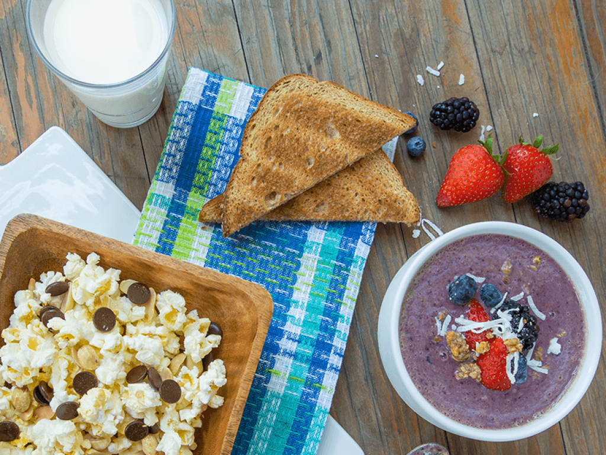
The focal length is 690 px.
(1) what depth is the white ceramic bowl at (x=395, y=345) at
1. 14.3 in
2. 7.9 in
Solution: 1. 14.3 in
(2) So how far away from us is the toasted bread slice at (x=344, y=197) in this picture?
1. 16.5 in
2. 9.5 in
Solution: 1. 16.5 in
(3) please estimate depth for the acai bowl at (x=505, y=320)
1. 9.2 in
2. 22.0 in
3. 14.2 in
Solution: 3. 14.2 in
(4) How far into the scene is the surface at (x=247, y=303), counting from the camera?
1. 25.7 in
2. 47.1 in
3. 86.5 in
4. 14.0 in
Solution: 4. 14.0 in
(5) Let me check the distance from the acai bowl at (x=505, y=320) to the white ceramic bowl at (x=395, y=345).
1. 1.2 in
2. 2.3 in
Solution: 2. 2.3 in
